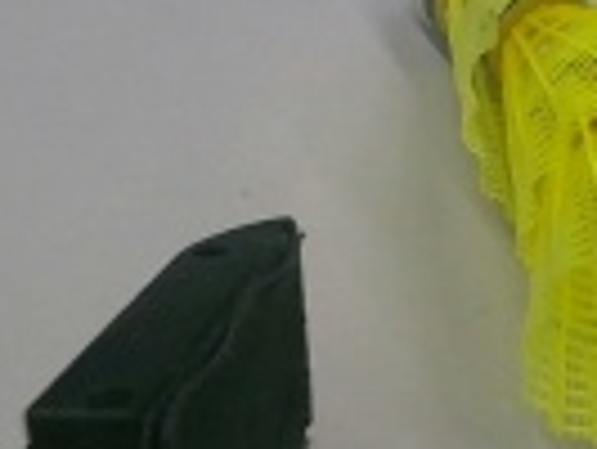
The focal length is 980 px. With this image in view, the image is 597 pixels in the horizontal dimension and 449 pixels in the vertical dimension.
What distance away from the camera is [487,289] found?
0.190 m

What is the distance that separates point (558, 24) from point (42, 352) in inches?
4.15

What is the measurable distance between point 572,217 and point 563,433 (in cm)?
4.1

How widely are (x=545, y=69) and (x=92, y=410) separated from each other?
12.2cm

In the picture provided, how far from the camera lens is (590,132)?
0.503ft

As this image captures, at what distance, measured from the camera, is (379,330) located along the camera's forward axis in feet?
0.597

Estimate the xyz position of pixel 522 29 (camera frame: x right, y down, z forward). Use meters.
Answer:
(0.042, -0.037, 0.181)

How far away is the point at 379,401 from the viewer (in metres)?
0.171

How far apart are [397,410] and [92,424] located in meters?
0.109

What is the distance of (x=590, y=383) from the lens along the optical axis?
0.167m

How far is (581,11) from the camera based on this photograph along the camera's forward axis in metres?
0.178

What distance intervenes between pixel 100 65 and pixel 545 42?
3.95 inches

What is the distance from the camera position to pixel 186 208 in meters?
0.199

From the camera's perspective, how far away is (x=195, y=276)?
88 mm

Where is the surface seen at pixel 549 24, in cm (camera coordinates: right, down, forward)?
(4.6, -3.8, 17.8)

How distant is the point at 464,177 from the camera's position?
0.210m

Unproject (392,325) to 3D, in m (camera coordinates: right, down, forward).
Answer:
(0.018, 0.019, 0.182)
